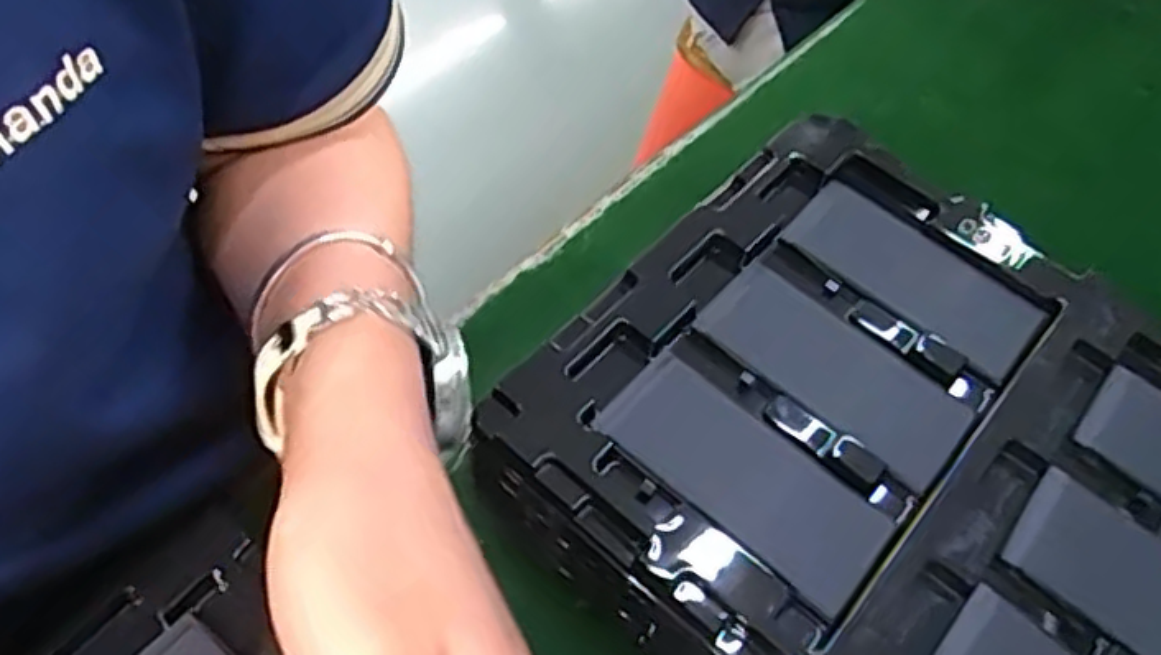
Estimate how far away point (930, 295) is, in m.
0.37
